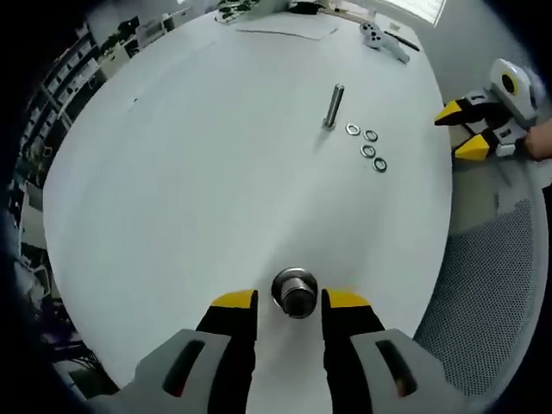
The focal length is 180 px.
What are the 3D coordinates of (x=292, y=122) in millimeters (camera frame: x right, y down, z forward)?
(7, -103, 200)

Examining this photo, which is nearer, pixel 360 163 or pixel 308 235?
pixel 308 235

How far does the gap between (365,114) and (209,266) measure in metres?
0.264

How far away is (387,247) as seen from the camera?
16.1 centimetres

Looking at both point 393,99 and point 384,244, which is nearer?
point 384,244

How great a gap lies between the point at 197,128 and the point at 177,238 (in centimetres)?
13.9

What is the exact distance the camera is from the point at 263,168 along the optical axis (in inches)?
7.17

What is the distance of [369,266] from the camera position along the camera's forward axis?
156 millimetres

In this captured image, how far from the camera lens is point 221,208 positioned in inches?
6.68

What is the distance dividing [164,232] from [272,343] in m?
0.155

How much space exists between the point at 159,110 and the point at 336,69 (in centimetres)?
31.3

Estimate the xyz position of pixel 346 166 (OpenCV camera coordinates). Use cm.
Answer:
(6.3, -4.6, 18.4)

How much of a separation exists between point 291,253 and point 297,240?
0.013 metres

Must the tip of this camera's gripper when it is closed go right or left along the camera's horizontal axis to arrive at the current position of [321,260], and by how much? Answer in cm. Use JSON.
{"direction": "right", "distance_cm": 3.3}

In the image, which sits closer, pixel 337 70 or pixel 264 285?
pixel 264 285

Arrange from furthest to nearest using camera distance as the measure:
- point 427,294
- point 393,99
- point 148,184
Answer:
point 393,99 > point 148,184 > point 427,294

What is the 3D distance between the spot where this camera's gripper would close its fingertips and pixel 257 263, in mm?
40

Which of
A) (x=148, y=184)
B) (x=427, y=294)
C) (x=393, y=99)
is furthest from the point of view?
(x=393, y=99)

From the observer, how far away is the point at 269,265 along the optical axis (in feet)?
0.511

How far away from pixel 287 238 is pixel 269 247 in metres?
0.018

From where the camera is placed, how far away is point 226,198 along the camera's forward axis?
172 millimetres

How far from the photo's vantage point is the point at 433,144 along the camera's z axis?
0.204 metres

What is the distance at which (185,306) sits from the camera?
14.1 cm

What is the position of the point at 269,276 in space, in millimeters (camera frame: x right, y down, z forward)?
(-15, 58, 153)

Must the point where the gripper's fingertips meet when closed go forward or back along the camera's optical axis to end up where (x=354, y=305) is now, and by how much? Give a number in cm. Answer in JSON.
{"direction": "back", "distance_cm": 4.5}

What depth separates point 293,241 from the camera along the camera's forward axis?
0.162 metres

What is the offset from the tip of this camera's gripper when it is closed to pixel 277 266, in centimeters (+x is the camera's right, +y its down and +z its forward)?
(-0.6, 0.0, 3.1)
